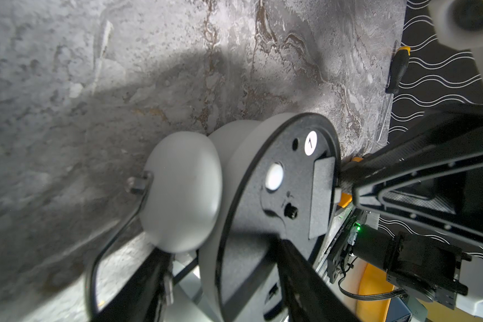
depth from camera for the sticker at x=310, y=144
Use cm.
9.7
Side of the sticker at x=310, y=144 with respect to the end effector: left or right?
right
